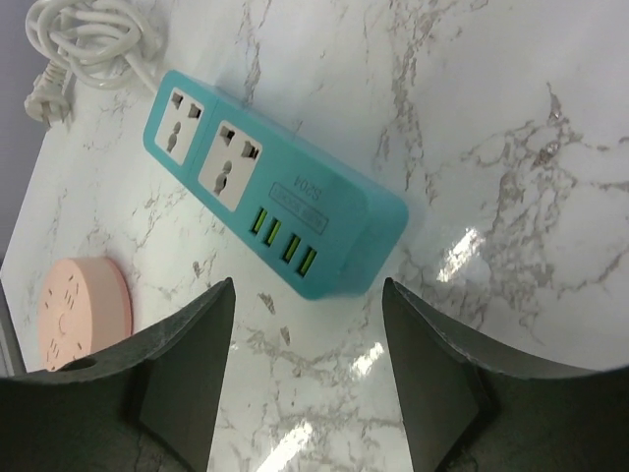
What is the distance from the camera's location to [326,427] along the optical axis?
17.5 cm

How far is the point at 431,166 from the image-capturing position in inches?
5.98

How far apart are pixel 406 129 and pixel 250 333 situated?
13.0 centimetres

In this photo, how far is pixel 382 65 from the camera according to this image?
6.58 inches

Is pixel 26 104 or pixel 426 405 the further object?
pixel 26 104

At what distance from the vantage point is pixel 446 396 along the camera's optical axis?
8.0cm

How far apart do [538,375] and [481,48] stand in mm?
126

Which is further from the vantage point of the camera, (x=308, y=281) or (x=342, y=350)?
(x=342, y=350)

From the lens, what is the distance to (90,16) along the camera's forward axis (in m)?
0.29

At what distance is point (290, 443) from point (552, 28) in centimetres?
20.4

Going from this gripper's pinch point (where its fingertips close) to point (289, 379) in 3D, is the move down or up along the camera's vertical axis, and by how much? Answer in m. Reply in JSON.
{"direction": "down", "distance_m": 0.050}

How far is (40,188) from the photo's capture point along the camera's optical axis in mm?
407

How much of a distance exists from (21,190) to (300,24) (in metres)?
0.45

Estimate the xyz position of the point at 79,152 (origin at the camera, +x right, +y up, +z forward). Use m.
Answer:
(-0.216, 0.077, 0.351)

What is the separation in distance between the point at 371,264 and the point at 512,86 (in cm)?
8.2

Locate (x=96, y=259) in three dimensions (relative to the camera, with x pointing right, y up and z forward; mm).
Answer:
(-166, -17, 294)

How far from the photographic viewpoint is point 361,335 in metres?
0.17

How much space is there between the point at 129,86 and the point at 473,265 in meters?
0.29

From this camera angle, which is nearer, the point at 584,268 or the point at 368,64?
the point at 584,268

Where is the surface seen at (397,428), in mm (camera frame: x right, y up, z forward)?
(34, -78, 155)

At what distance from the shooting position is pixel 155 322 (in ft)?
0.86

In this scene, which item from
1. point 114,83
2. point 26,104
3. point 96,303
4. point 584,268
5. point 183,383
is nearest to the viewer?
point 183,383

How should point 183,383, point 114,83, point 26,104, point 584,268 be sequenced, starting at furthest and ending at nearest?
point 26,104 > point 114,83 > point 584,268 > point 183,383

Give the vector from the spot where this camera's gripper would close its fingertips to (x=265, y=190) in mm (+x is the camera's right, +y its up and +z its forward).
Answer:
(-18, 40, 14)

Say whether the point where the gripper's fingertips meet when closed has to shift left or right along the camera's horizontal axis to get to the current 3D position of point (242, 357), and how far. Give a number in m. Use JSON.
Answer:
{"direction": "left", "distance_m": 0.037}

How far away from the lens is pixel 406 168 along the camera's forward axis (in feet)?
0.52

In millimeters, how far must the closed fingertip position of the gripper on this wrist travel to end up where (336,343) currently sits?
40
